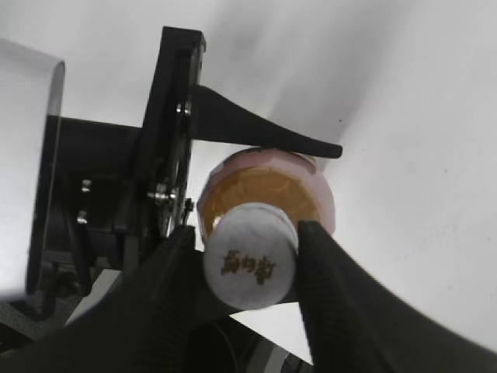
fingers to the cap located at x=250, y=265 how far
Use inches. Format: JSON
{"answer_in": 0.4}
